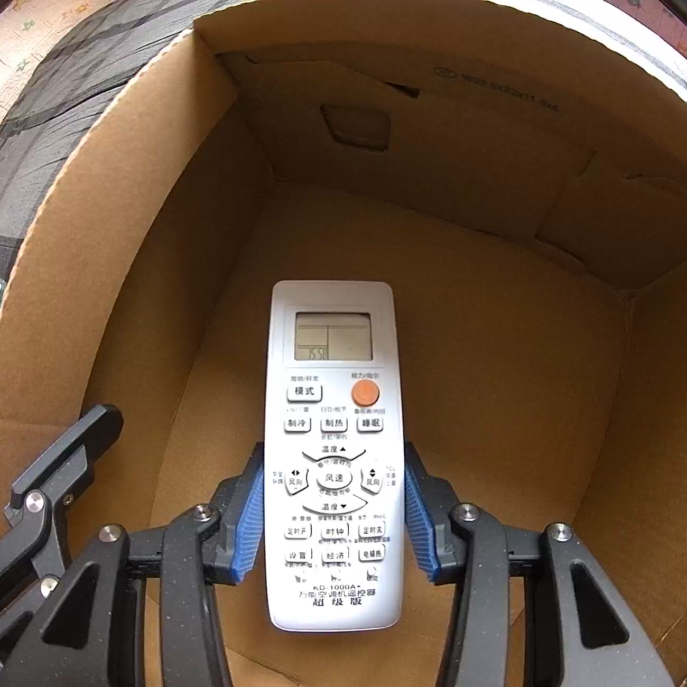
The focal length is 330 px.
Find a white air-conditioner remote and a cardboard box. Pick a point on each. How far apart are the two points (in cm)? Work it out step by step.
White air-conditioner remote: pixel (334, 416), depth ≈ 10.3 cm
Cardboard box: pixel (563, 230), depth ≈ 10.7 cm
Offset across the image ≈ 12.5 cm
Depth offset = 10.7 - 10.3 = 0.4 cm
Total distance = sqrt(offset across the image^2 + depth offset^2) = sqrt(12.5^2 + 0.4^2) = 12.5 cm
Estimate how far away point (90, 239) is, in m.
0.071
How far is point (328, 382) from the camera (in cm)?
10.7
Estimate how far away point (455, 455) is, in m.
0.129
